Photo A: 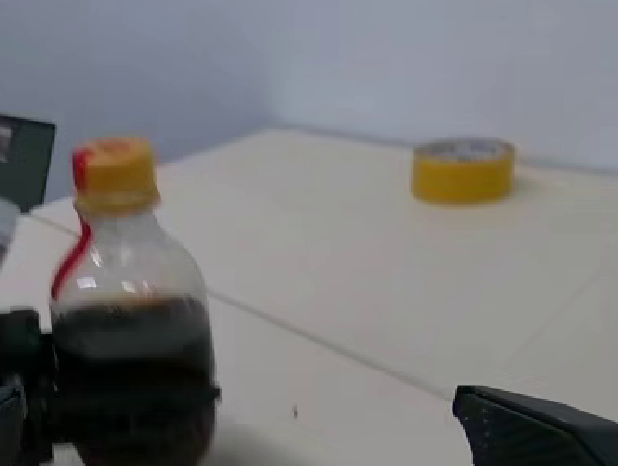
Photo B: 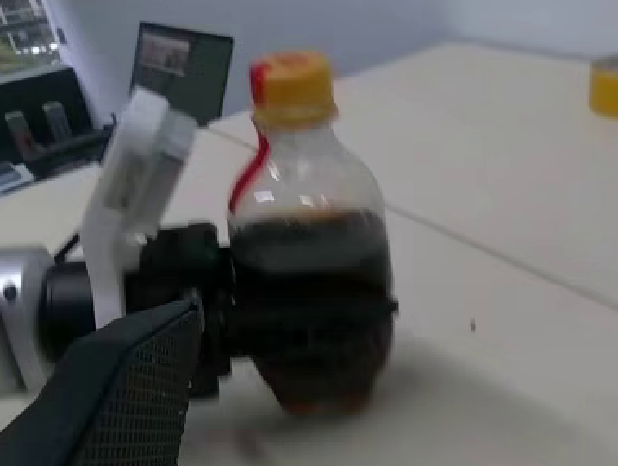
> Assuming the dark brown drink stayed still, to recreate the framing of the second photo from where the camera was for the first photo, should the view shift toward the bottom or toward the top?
Toward the bottom
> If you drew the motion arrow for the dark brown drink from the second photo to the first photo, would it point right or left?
Left
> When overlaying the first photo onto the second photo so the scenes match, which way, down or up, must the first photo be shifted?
Up
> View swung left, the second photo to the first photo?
No
